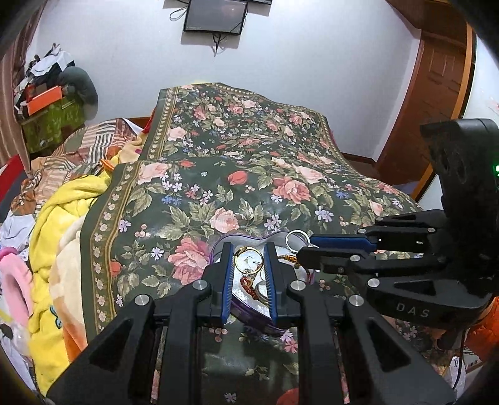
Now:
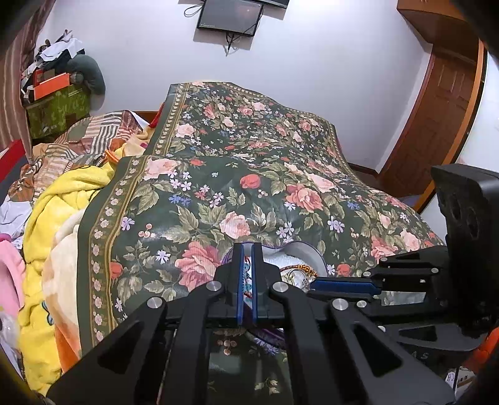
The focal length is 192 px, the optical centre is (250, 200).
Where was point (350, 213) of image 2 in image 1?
[339, 202]
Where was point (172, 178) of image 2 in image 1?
[164, 181]
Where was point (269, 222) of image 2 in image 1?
[256, 215]
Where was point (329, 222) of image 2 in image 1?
[317, 212]
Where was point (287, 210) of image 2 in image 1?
[274, 202]
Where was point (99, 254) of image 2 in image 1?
[100, 255]
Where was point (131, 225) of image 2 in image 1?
[128, 227]
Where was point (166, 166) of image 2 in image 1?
[158, 170]
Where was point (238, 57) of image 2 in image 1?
[226, 57]
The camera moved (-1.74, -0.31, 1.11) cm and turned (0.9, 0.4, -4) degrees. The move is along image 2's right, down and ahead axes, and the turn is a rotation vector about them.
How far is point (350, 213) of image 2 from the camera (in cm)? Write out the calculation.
In image 1: (339, 202)
Lens distortion: too large to triangulate
Depth ≈ 26.9 cm
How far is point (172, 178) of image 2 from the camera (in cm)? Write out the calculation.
In image 1: (164, 181)
Lens distortion: too large to triangulate
Depth ≈ 24.0 cm
